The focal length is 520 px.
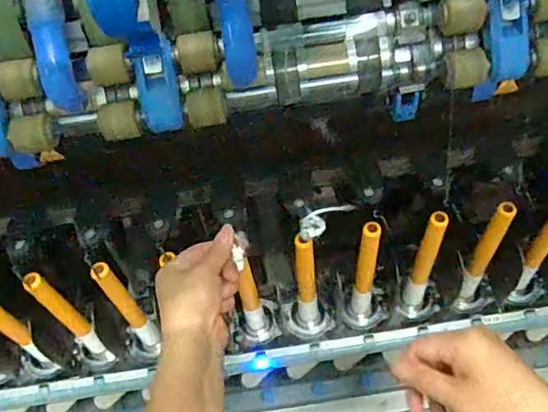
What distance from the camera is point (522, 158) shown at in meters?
0.553

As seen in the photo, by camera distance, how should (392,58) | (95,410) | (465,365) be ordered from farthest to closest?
(95,410) > (392,58) > (465,365)

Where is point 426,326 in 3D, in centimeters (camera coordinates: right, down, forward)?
(19.3, 15.3, 66.1)

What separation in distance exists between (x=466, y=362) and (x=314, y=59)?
0.263 m

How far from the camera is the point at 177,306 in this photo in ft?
1.420

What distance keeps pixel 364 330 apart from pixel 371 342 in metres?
0.021

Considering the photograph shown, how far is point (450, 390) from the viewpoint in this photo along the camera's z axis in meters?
0.378

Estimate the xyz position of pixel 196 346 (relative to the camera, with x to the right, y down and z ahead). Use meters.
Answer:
(-0.062, 0.111, 0.413)

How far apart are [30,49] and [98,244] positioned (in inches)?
7.79

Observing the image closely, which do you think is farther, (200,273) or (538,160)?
(538,160)

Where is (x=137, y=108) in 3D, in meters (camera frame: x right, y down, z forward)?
(-0.108, -0.077, 0.411)

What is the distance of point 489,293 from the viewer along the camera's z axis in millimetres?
676

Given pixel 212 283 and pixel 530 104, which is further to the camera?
pixel 530 104

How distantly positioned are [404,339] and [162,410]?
0.369 meters

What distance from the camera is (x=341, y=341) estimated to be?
669mm

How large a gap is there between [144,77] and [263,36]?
0.332 ft

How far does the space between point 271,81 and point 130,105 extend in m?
0.116

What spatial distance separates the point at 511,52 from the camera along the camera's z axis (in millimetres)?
413

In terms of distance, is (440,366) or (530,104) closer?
(440,366)

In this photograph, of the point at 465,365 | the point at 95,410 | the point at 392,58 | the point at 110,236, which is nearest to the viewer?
the point at 465,365

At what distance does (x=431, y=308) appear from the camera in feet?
2.251

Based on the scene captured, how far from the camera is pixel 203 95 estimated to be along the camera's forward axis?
0.417 metres

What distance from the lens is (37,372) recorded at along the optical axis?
681mm
